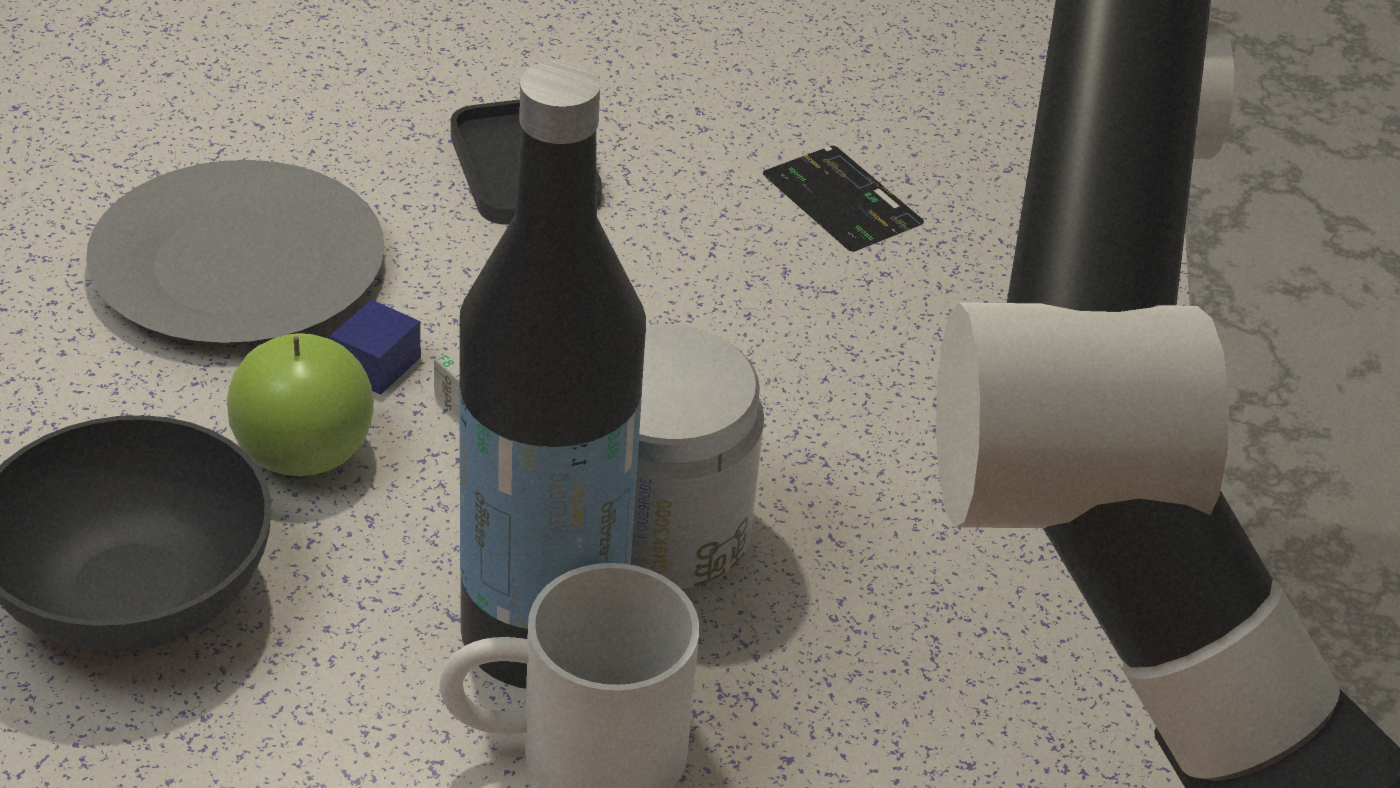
### Looking at this photo, is the card near (x=843, y=198) or the mug near (x=603, y=646) farther from where the picture was taken?
The card, by depth.

### Range to the block near (x=381, y=342)?
Roughly 45.9 inches from the viewpoint.

### I want to know how far the plate near (x=235, y=251) is from the camera.
It's about 49.0 inches away.

### How much distance lies between the plate near (x=235, y=251) and the card near (x=843, y=198), point to point?
About 13.5 inches.

### What's the camera's distance to the spot at (x=94, y=540)?
That's 42.5 inches.

